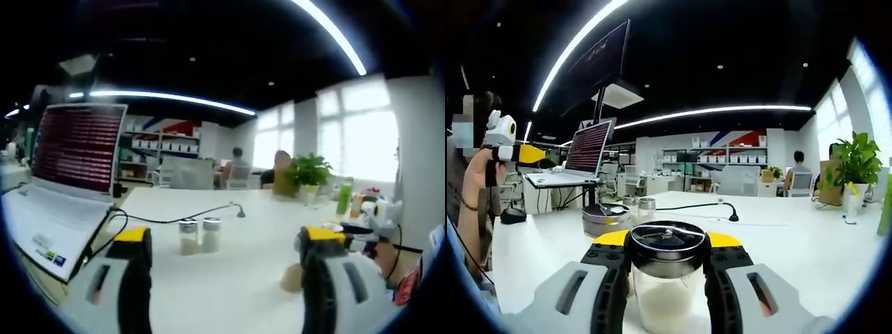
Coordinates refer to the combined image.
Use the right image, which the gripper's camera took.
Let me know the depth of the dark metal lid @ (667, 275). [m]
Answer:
around 0.074 m
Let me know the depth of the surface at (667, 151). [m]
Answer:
around 5.310 m
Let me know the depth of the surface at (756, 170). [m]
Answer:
around 1.273 m
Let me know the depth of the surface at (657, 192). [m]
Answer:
around 3.482 m
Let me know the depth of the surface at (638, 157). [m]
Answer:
around 5.270 m
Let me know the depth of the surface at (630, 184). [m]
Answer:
around 3.670 m
